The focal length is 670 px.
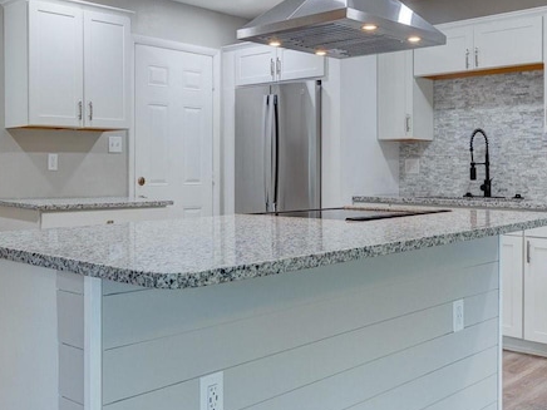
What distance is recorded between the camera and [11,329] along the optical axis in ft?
5.61

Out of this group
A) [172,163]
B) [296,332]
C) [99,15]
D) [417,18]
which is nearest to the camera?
[296,332]

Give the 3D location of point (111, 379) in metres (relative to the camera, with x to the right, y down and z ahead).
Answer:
(-0.36, 0.39, 1.48)

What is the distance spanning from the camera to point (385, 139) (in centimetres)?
516

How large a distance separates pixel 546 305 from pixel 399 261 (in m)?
2.13

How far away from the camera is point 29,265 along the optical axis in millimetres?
1611

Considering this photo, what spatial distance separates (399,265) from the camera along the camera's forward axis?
7.84ft

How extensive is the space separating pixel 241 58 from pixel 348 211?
2.61 metres

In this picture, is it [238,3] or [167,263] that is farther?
[238,3]

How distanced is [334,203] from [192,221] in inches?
91.5

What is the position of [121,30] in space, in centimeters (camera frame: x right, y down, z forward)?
(-104, -119, 442)

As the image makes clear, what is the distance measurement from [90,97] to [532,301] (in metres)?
3.05

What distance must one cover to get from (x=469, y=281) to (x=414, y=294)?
453 mm

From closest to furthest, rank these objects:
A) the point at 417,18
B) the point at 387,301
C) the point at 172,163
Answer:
the point at 387,301 < the point at 417,18 < the point at 172,163

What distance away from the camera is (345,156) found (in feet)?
15.8

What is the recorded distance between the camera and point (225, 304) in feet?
5.71

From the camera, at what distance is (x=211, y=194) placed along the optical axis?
5507 millimetres

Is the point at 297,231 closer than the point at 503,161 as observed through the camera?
Yes

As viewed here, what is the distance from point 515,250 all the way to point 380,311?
223cm

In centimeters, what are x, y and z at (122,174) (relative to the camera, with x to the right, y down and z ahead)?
(-112, -23, 484)

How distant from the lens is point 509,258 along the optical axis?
168 inches

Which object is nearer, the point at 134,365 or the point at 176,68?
the point at 134,365

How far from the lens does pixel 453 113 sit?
513 cm
